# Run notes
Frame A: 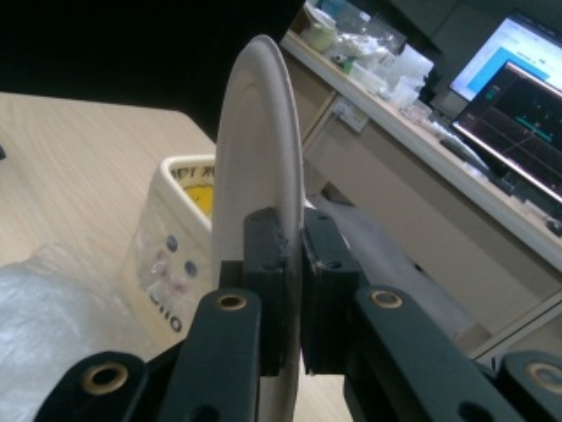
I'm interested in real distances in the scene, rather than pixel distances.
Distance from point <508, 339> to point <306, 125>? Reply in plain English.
Approximately 4.0 feet.
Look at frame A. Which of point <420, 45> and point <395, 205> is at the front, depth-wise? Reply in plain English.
Point <395, 205> is closest.
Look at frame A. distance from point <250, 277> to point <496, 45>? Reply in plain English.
Somewhere around 14.6 feet.
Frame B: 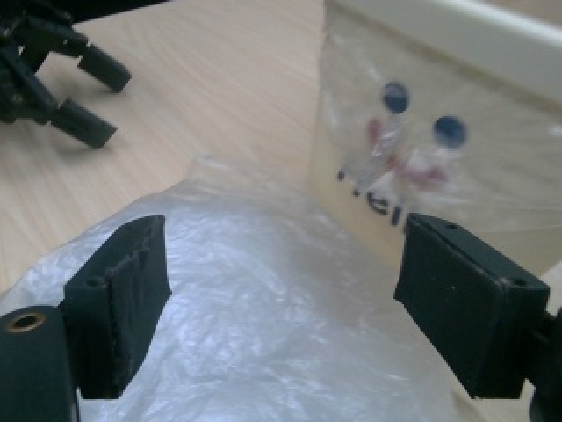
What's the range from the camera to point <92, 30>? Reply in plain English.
I'd say 1.3 feet.
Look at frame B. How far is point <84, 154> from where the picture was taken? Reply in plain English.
Estimated at 0.9 feet.
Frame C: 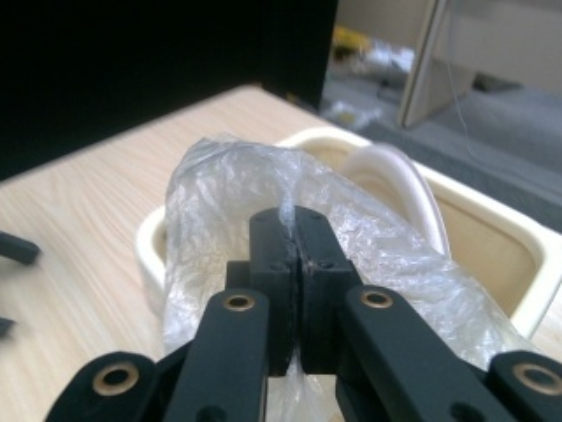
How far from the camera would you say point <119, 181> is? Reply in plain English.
1.4 feet from the camera.
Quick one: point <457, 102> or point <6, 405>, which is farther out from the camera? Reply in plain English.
Point <457, 102> is deeper.
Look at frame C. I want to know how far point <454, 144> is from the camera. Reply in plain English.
Depth: 5.4 feet.
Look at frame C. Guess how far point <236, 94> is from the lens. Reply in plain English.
Its depth is about 2.0 feet.
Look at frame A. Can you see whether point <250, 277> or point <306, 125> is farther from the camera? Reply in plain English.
Point <306, 125> is deeper.
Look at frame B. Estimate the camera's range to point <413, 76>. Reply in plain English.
I'd estimate 0.5 feet.
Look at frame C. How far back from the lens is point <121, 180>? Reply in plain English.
It's roughly 1.4 feet from the lens.
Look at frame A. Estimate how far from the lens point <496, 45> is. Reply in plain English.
Somewhere near 12.2 feet.
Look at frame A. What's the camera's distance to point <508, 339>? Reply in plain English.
Around 5.0 feet.
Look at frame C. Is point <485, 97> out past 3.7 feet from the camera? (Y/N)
Y
